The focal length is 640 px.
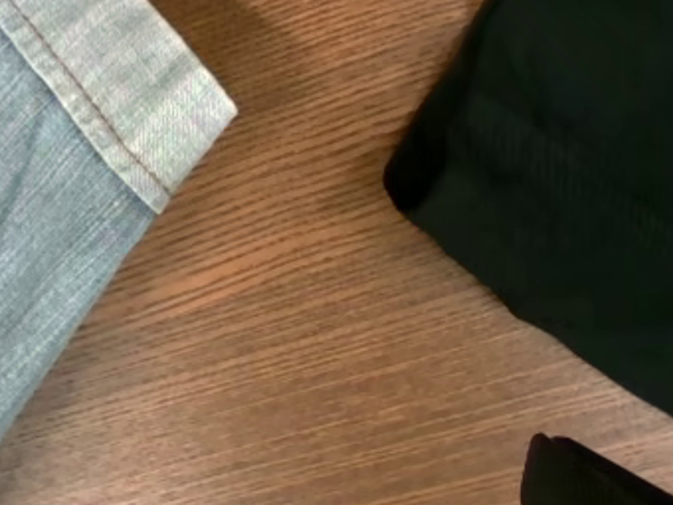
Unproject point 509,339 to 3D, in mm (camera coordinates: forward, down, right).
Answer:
(217, 28, 55)

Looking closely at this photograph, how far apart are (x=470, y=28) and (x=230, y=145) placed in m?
0.077

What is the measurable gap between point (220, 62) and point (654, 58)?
12.5 centimetres

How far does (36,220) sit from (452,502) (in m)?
0.166

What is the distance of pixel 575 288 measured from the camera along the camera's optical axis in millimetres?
211

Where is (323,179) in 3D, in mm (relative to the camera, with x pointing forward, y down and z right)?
(195, -22, -5)

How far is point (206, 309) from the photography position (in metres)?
0.201

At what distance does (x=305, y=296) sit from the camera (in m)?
0.204

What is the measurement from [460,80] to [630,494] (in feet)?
0.449

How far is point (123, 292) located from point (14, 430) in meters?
0.062

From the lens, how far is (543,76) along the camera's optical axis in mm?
192

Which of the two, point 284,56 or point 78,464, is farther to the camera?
point 78,464

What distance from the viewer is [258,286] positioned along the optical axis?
0.659 feet

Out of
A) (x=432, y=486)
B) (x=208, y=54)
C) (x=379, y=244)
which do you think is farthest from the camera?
(x=432, y=486)

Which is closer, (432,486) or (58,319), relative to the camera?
(58,319)

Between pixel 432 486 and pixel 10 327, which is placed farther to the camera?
pixel 432 486

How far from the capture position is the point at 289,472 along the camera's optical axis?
21.9 centimetres

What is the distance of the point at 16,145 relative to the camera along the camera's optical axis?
17.7 cm

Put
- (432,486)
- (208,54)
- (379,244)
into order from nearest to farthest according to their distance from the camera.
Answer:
(208,54)
(379,244)
(432,486)

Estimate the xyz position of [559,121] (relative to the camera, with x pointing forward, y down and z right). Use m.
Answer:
(0.196, -0.038, 0.064)

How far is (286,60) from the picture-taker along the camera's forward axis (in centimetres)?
18.5

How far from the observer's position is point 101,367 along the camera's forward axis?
20.1 cm

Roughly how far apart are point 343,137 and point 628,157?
84 millimetres
